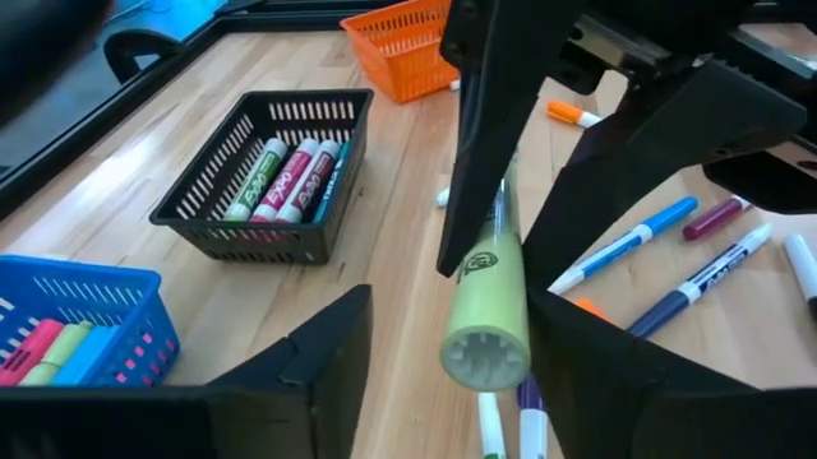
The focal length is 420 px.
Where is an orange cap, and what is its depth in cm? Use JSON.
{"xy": [563, 110], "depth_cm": 36.1}
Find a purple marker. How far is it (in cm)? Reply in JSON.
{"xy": [529, 399], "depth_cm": 19.7}
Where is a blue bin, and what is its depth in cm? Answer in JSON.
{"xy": [69, 292], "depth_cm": 23.5}
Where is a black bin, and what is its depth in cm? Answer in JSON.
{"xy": [290, 115], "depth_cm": 34.9}
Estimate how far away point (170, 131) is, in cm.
42.0
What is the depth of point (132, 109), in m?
0.456
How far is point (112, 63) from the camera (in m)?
0.520
